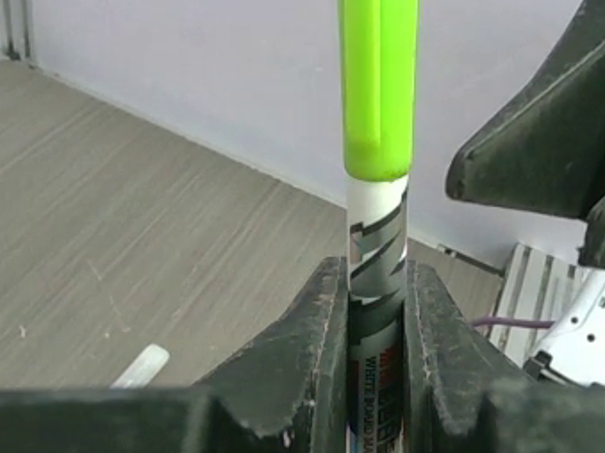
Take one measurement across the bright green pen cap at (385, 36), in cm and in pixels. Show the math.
Real span ≈ 1.1 cm
Edges: (341, 36), (416, 36)
Span in the image = 416 − 341 = 75 px
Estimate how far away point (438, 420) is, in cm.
6.6
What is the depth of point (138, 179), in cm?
80.8
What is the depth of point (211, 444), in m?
0.041
